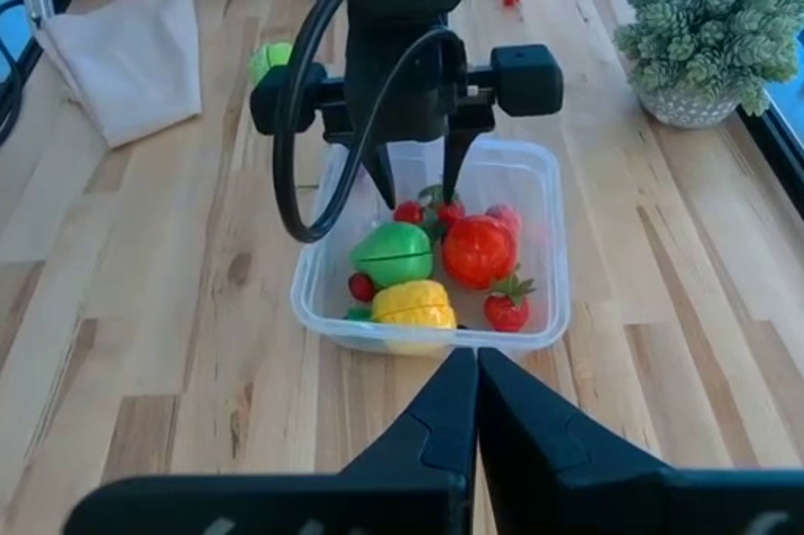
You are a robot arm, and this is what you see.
Q: Is the red tomato located at 480,242 too wide relative to a 3 cm gripper opening? Format: JSON
A: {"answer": true}
Q: To get to the strawberry located at 508,306, what vertical direction in the photo does the container located at 511,169 need to move in? Format: JSON
A: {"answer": "down"}
